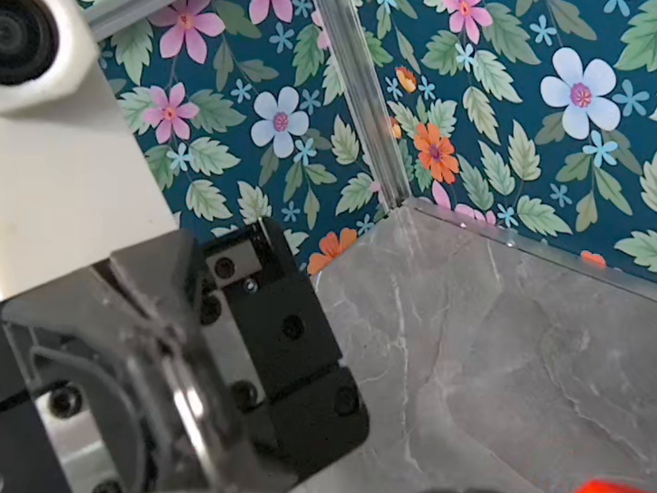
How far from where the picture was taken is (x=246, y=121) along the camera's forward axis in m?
0.820

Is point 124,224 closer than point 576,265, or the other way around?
point 124,224

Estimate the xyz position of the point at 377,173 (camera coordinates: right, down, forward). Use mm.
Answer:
(76, -101, 925)

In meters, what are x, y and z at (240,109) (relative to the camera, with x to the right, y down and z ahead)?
(-0.115, -0.167, 0.812)

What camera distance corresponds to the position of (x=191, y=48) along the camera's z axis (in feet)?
2.484

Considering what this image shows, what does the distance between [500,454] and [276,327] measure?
42.2cm

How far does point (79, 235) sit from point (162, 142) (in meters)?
0.644

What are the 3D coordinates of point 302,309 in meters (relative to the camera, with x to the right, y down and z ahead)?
(-0.007, 0.017, 0.175)

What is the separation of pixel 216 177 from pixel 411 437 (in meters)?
0.419

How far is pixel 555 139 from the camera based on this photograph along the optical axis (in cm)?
64.5

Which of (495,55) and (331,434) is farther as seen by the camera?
(495,55)

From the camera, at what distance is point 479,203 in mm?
805

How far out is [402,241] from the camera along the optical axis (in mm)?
841

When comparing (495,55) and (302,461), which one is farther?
(495,55)

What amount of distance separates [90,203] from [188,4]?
0.650 metres

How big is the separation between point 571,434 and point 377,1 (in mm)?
520

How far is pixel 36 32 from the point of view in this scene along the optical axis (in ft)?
0.487

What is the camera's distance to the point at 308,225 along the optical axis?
913mm

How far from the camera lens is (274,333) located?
172mm

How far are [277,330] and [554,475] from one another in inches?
16.25

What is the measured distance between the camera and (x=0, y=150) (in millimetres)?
148
